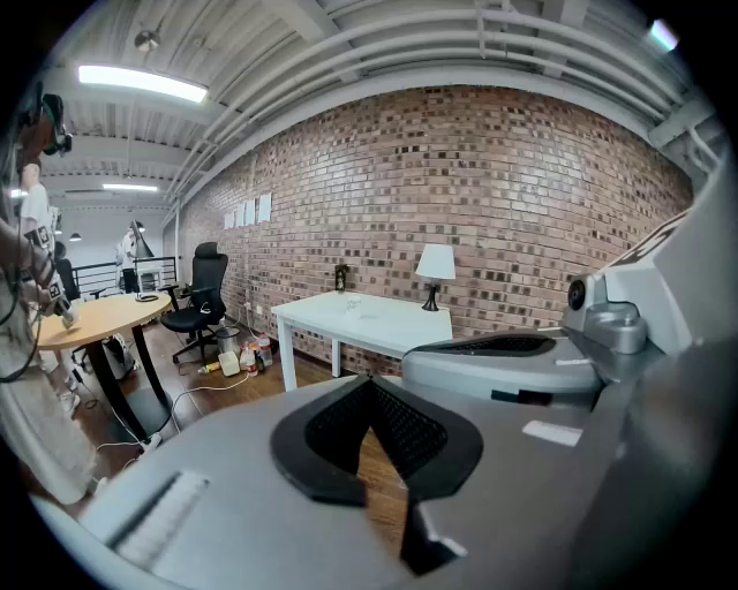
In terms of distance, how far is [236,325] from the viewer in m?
2.143

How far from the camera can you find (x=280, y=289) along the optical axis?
164.5 cm

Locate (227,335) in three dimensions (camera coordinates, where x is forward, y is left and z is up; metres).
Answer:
(1.387, 1.359, -0.411)

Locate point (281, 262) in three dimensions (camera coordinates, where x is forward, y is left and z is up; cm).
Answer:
(158.2, 84.7, 30.6)

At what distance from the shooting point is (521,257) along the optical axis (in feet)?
2.706

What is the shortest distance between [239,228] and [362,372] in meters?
2.242

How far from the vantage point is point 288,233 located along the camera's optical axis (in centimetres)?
149.5

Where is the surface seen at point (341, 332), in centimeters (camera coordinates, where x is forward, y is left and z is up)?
(65.0, 10.3, -14.9)

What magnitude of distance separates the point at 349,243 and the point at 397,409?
1.264 m

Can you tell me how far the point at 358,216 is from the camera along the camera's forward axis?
1.197 m

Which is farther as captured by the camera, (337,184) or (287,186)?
(287,186)

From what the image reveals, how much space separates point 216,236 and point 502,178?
3.554 metres

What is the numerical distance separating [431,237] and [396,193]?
0.391m

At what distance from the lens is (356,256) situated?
124.9 centimetres

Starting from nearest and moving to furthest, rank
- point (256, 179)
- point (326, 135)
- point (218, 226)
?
point (326, 135) → point (256, 179) → point (218, 226)

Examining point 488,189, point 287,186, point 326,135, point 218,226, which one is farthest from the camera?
point 218,226

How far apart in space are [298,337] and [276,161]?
6.142 ft

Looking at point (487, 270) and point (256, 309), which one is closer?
point (487, 270)

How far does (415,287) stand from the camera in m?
1.113

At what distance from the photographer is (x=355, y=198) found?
1.183 meters

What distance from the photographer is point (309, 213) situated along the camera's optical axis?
4.480 ft

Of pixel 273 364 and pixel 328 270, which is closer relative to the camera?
pixel 328 270

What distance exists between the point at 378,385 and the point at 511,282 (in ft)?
3.790
